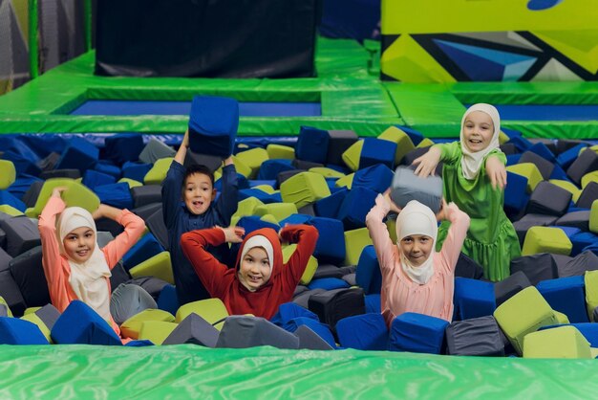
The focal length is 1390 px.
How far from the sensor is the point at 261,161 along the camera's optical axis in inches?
325

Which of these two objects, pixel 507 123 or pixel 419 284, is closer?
pixel 419 284

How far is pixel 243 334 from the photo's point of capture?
161 inches

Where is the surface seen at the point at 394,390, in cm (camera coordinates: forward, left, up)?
(370, -25, -51)

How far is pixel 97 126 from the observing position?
9.01 metres

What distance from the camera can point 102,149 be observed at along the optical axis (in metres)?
8.71

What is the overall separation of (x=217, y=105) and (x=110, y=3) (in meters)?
6.23

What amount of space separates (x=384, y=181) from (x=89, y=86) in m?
4.99

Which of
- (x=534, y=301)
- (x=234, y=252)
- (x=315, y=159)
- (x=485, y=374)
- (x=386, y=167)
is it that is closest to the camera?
(x=485, y=374)

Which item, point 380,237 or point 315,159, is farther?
point 315,159

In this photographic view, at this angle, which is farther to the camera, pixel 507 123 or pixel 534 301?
pixel 507 123

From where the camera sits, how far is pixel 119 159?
337 inches

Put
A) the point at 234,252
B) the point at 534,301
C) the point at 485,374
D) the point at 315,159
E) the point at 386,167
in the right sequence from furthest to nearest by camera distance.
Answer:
1. the point at 315,159
2. the point at 386,167
3. the point at 234,252
4. the point at 534,301
5. the point at 485,374

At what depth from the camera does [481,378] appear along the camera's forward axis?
3800 mm

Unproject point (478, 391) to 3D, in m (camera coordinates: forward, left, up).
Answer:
(3.71, -0.48, -0.51)

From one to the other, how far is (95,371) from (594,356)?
1601mm

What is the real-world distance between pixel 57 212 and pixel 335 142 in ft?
10.6

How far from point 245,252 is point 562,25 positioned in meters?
6.94

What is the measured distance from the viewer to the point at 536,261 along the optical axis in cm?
574

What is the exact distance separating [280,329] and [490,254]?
196 centimetres

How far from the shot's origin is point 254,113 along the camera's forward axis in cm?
1029

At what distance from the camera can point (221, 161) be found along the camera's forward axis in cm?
615

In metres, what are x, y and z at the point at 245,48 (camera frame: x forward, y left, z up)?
(12.20, 0.47, 1.33)
